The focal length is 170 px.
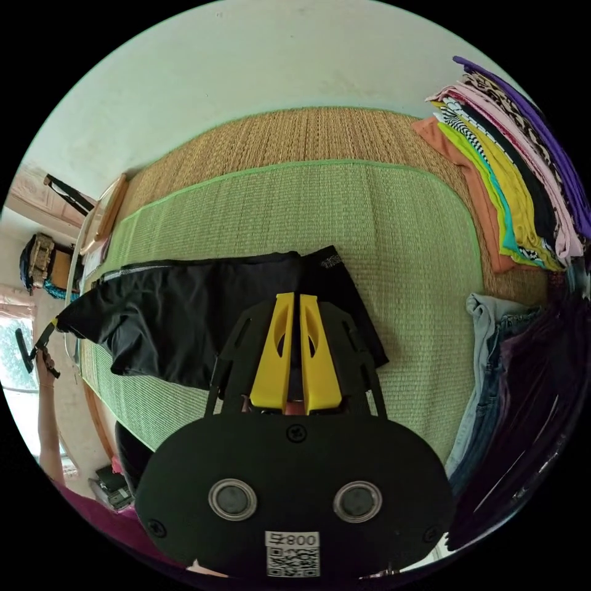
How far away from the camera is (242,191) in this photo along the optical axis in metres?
0.296

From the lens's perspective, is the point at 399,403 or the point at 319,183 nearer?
the point at 399,403

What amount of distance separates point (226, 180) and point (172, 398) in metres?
0.476

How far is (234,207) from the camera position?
0.295 meters

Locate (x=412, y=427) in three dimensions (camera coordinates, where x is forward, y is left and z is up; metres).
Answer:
(0.190, -0.181, -0.202)

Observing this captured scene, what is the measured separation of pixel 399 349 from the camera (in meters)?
0.215

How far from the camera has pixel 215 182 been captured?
12.42 inches

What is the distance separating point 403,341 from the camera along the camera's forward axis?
21.5 centimetres

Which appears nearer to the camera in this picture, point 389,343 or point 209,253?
point 389,343

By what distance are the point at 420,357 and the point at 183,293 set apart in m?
0.411

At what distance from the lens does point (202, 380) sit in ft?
0.823

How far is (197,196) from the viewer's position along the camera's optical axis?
0.321 metres

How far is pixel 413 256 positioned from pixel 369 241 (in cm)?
7.3

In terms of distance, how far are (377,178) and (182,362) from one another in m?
0.487

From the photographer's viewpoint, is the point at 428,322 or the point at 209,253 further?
the point at 209,253

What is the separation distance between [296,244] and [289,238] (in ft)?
0.056

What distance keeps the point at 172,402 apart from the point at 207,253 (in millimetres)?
316

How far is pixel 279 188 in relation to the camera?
0.924 feet

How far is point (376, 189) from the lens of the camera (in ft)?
0.814

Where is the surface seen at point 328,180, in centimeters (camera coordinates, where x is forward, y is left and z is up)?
(26.5, -5.4, 21.2)

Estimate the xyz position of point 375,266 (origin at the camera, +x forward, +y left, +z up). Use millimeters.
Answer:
(234, -113, 47)
